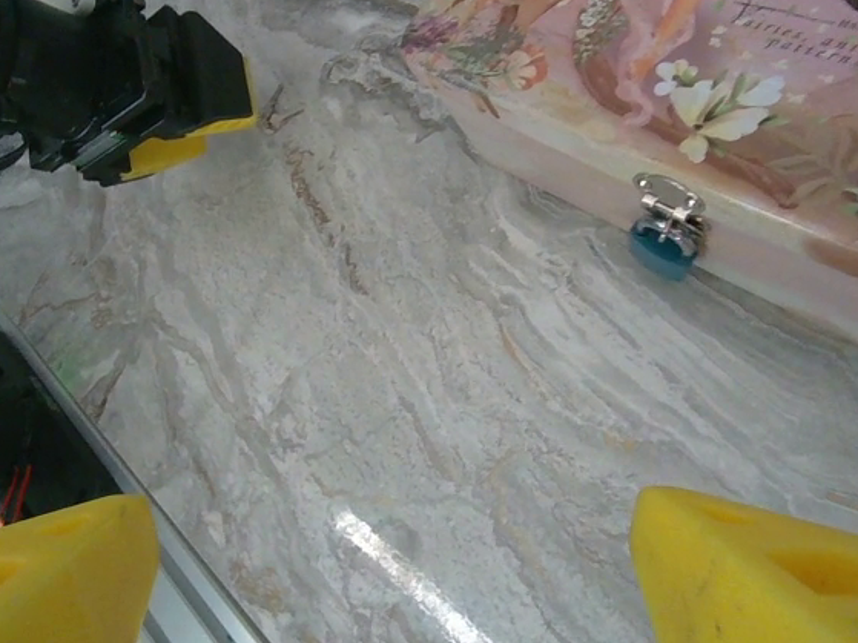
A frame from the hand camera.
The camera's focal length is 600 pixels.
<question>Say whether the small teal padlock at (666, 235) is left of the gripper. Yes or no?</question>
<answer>no</answer>
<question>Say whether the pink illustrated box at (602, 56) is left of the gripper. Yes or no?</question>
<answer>no</answer>
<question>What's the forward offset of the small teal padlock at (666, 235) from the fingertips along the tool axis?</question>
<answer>12.2cm</answer>
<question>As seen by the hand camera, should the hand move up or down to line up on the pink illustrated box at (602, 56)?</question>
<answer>up</answer>
